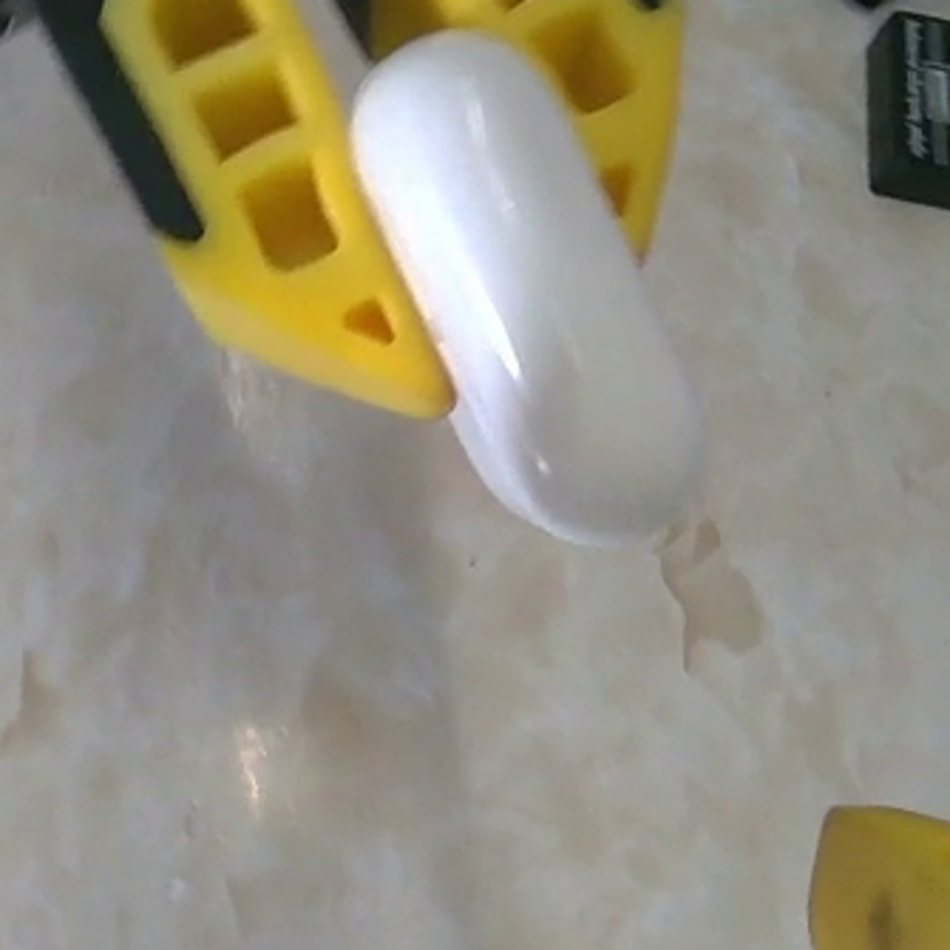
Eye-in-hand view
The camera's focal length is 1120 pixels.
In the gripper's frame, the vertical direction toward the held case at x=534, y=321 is up.
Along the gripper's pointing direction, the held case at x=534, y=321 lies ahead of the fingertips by 1.5 in.
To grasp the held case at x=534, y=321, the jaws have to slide right.
